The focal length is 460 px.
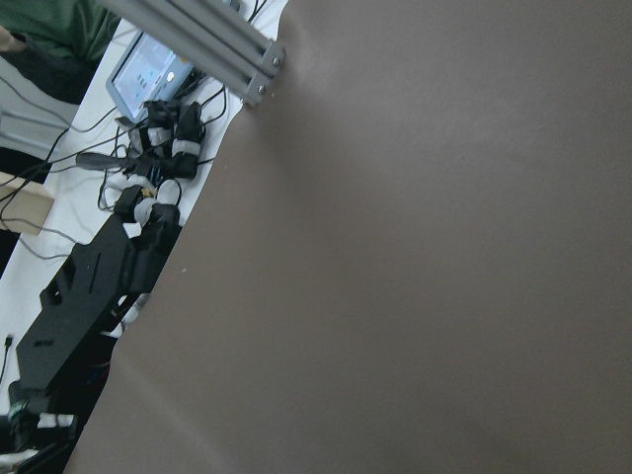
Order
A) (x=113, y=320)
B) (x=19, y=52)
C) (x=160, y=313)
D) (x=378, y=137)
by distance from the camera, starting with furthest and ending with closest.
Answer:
1. (x=19, y=52)
2. (x=113, y=320)
3. (x=160, y=313)
4. (x=378, y=137)

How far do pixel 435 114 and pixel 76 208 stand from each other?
2.620 ft

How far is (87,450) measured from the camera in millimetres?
524

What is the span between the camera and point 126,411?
1.638ft

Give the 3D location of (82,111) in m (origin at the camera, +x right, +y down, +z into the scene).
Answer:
(-0.520, -0.285, 1.018)

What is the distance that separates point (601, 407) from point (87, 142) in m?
0.999

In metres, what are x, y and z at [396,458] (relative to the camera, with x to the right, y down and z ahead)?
(0.055, 0.151, 0.315)

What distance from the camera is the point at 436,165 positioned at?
351mm

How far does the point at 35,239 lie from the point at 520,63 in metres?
1.029

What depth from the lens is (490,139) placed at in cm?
33.1

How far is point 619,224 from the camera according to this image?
270mm

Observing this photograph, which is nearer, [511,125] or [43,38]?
[511,125]

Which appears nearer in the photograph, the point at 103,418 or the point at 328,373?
the point at 328,373

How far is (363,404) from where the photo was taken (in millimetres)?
338

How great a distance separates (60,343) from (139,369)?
0.132 meters

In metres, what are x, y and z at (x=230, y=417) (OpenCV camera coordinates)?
(-0.077, 0.160, 0.411)

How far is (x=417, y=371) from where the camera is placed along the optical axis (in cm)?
32.1

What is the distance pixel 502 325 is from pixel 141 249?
1.373 ft

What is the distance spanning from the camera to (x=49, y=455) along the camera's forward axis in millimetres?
540

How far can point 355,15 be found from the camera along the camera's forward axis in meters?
0.441

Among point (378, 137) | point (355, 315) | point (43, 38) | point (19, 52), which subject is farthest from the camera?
point (43, 38)

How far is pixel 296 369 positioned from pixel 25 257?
2.922 ft

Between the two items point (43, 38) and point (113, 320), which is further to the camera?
point (43, 38)
